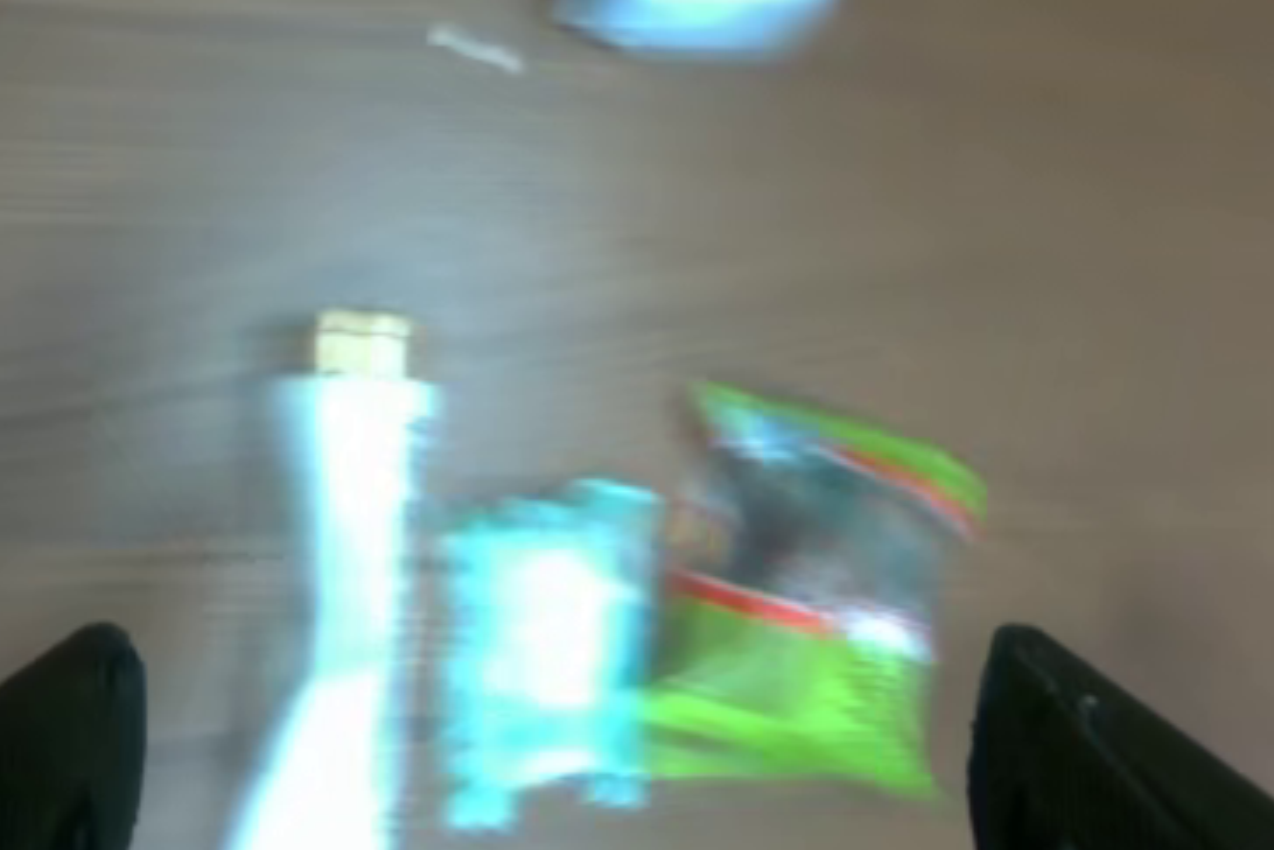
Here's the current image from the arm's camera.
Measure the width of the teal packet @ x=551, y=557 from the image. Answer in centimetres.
~7.7 centimetres
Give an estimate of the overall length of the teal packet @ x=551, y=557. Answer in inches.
~4.3 inches
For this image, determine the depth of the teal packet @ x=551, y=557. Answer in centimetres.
~44.4 centimetres
